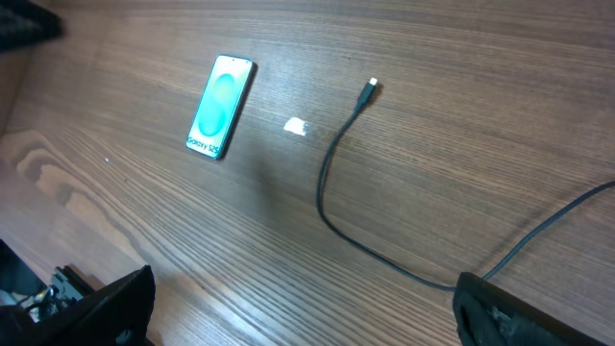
[request] Guess the length of the phone. In m, please. No need to be exact. Number only.
[reply] 0.14
[request] Please report the distance between the lens and the phone. In m, please. No need to be exact. Number only.
[reply] 0.44
